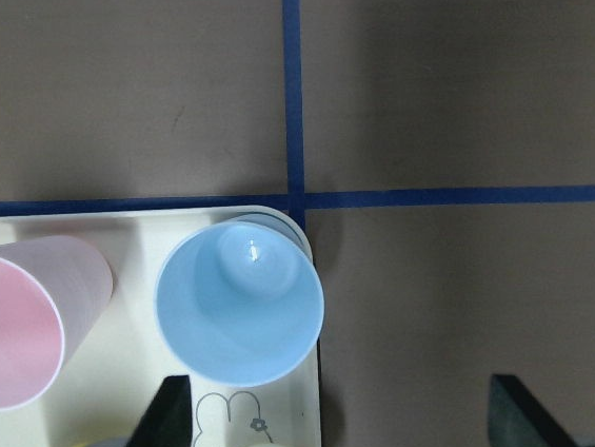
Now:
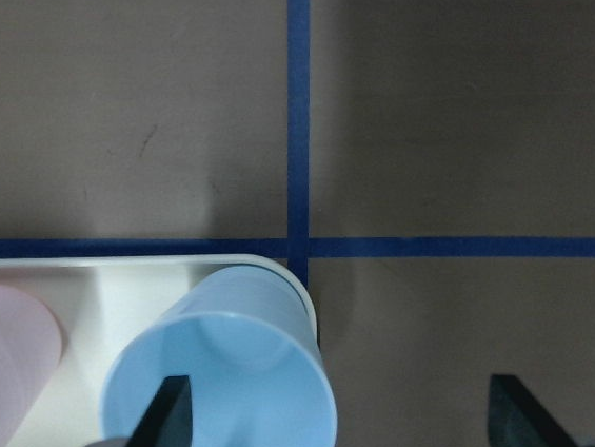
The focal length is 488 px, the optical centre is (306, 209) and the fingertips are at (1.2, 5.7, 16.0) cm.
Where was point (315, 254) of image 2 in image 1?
[310, 206]
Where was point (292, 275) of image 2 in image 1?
[293, 221]
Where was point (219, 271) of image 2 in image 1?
[235, 219]
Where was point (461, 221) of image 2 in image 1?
[425, 177]
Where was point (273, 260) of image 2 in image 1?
[277, 210]
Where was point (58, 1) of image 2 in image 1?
[108, 12]
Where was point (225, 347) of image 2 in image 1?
[242, 281]
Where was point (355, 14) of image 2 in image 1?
[334, 15]
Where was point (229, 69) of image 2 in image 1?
[239, 61]
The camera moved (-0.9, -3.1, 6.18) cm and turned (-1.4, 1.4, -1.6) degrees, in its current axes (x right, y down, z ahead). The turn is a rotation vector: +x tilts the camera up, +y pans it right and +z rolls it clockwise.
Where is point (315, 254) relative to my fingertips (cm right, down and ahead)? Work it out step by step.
In image 1: (310, 206)
Lens distortion: small
With the camera's turn undone = (310, 206) rotated by (1.4, -1.4, 1.6) degrees = (298, 194)
Parallax in y = 194 − 254 = -60 px
Pixels from centre = 194 − 209 = -15 px
Depth = (focal length × move down − pixels from centre × move ahead) / parallax = (488 × (-3.1) − (-15) × 6.18) / (-60) = (-1512.8 − (-92.7)) / (-60) = -1420.1 / (-60) = 23.7 cm
Right of the camera = (x − centre x) × depth / focal length = (315 − 306) × 23.7 / 488 = 0.4 cm
Down from the camera = (y − centre y) × depth / focal length = (254 − 209) × 23.7 / 488 = 2.2 cm
Offset = (right, down, depth) − fingertips = (0.4, 2.2, 23.7) − (1.2, 5.7, 16.0) = (-0.8, -3.5, 7.7) cm
Between the fingers? no
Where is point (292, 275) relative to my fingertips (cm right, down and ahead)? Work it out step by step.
In image 1: (293, 221)
Lens distortion: small
With the camera's turn undone = (293, 221) rotated by (1.4, -1.4, 1.6) degrees = (281, 209)
Parallax in y = 209 − 275 = -66 px
Pixels from centre = 209 − 209 = 0 px
Depth = (focal length × move down − pixels from centre × move ahead) / parallax = (488 × (-3.1) − 0 × 6.18) / (-66) = (-1512.8 − 0) / (-66) = -1512.8 / (-66) = 22.9 cm
Right of the camera = (x − centre x) × depth / focal length = (292 − 306) × 22.9 / 488 = -0.7 cm
Down from the camera = (y − centre y) × depth / focal length = (275 − 209) × 22.9 / 488 = 3.1 cm
Offset = (right, down, depth) − fingertips = (-0.7, 3.1, 22.9) − (1.2, 5.7, 16.0) = (-1.9, -2.6, 6.9) cm
Between the fingers? no
